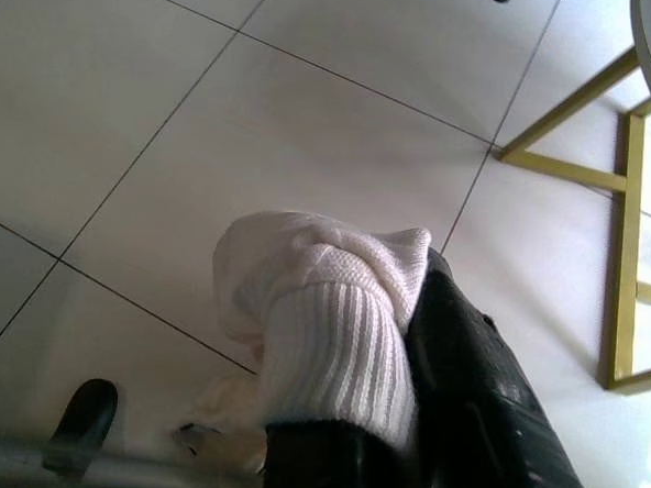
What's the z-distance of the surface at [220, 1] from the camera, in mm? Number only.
888
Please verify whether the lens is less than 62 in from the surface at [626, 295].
Yes
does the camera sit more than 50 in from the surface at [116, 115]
No
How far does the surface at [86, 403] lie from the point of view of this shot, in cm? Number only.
67.7
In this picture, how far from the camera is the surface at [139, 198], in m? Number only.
0.805
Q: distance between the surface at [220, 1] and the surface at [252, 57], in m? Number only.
0.153
